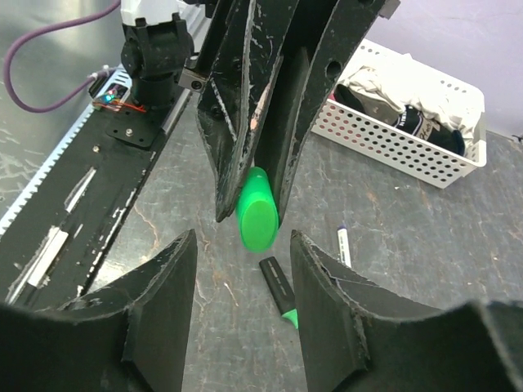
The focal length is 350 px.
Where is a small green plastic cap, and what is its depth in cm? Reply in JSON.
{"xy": [257, 211], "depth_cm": 13.9}
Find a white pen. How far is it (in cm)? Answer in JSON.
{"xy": [344, 245], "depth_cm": 50.1}
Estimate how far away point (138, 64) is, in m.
0.46
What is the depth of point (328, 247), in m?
0.50
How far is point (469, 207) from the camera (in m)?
0.60
